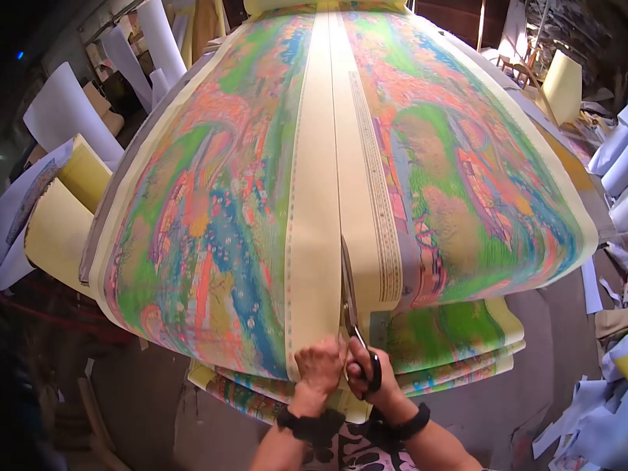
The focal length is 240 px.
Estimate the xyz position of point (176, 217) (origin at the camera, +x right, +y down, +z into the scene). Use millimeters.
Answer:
(-339, -45, 523)

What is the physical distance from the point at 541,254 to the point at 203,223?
2.467ft

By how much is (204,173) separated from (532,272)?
83.3cm

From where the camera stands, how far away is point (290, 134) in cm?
57.8

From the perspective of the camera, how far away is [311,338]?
0.361m

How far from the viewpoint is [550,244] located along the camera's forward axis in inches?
13.67

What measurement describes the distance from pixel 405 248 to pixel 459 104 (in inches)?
23.72

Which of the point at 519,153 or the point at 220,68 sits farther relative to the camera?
the point at 220,68

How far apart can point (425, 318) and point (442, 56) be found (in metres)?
1.252

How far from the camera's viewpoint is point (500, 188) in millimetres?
437

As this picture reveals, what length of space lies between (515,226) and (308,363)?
1.564 feet

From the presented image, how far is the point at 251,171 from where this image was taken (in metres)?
0.547

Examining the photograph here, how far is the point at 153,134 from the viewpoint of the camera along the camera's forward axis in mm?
732

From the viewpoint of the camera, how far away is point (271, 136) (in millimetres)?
595

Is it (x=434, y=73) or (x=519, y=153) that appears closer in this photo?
(x=519, y=153)

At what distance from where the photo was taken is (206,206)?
1.703 feet

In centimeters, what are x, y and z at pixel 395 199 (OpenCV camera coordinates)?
(16.0, -7.3, 45.5)

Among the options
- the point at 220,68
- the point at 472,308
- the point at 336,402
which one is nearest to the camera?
the point at 336,402

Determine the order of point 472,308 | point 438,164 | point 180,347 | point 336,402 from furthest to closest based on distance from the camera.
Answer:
point 472,308 → point 336,402 → point 438,164 → point 180,347

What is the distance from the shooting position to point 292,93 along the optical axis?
2.223 ft

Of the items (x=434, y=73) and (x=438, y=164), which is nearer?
(x=438, y=164)

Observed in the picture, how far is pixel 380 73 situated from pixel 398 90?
0.526 feet

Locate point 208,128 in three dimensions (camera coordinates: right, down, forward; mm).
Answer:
(-354, -348, 691)
